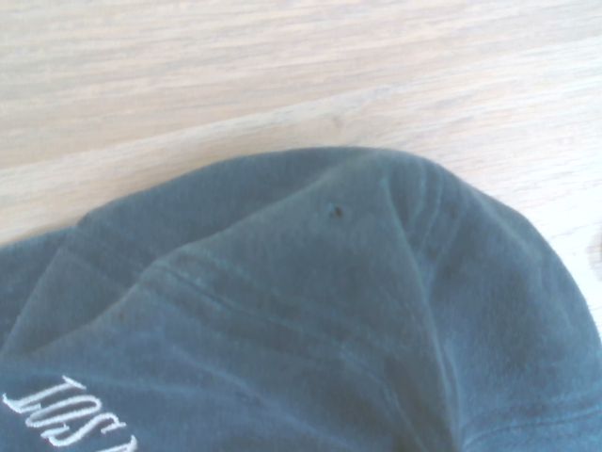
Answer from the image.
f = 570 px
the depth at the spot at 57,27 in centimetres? 18.3 cm.
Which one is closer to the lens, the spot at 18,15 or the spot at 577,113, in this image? The spot at 18,15.
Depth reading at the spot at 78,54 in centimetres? 18.4 cm.
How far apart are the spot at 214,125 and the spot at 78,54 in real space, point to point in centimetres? 4.8 cm.
